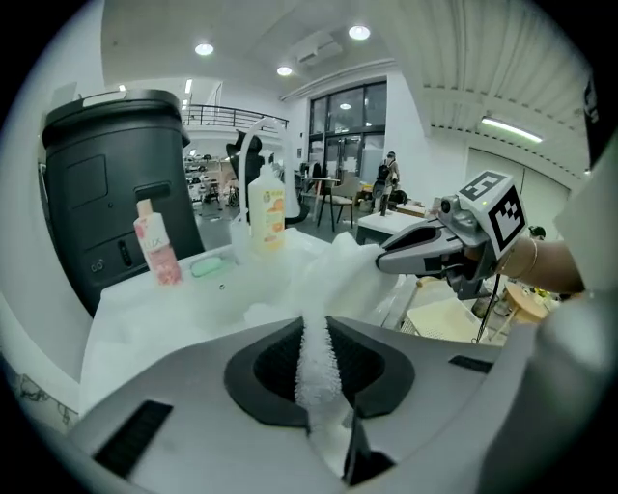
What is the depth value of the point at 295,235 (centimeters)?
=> Around 56.5 centimeters.
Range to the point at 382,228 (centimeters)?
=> The depth is 81.7 centimeters.
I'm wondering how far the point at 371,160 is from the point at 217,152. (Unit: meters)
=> Around 5.314 meters.
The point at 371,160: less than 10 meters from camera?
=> yes
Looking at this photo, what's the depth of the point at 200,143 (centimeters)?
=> 350.2 centimeters from the camera.
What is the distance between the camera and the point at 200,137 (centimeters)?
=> Approximately 336.8 centimeters.
